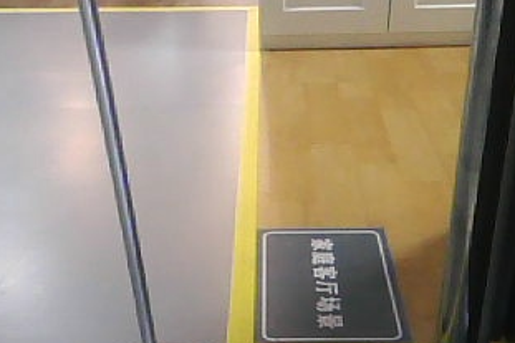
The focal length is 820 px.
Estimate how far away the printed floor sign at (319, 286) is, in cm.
177.5
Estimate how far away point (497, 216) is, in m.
1.116
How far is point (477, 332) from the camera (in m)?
1.206
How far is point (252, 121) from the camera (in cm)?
257.7
